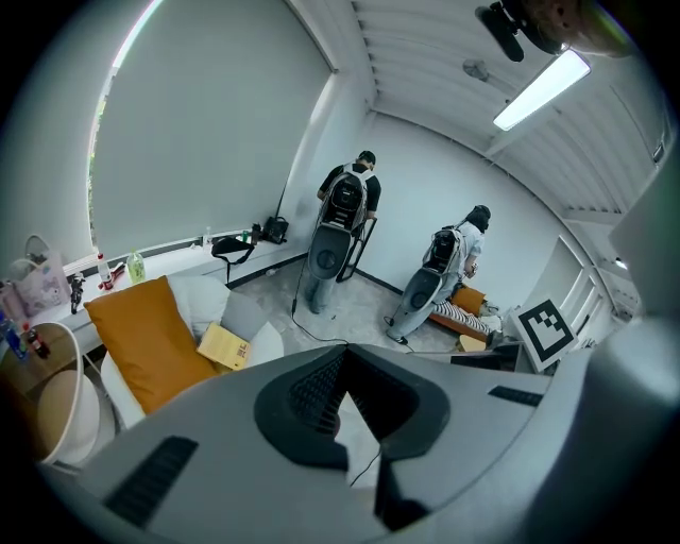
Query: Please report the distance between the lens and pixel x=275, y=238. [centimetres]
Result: 174.6cm
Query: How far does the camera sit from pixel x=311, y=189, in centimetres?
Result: 194.5cm
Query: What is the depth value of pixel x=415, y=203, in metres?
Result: 2.376m
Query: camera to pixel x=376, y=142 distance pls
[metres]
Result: 2.285m
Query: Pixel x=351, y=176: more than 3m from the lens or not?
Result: no
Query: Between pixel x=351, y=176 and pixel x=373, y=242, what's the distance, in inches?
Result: 62.5in
